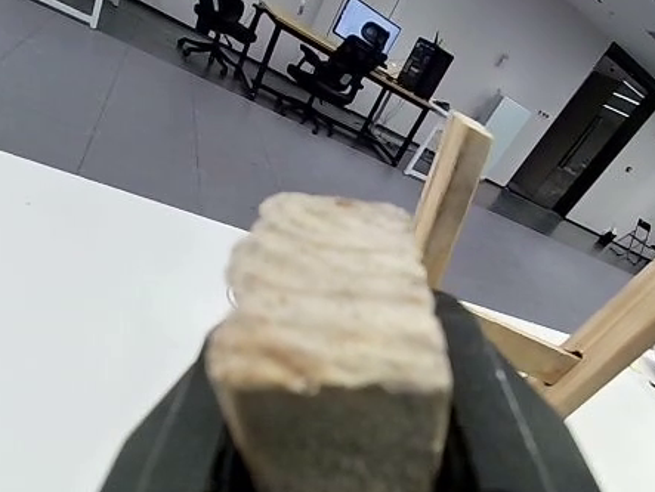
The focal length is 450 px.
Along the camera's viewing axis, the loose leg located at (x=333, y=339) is 0.057 m out.
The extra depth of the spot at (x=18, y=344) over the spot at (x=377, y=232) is 0.193 m.
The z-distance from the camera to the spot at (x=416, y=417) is 0.054 m.
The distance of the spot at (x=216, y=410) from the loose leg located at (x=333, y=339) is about 0.019 m.
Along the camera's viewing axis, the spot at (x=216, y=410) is 0.058 m out.
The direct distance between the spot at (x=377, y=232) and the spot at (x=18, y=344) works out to 0.286 m.
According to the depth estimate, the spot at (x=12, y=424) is 0.229 m from the camera.
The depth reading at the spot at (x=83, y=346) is 0.292 m.
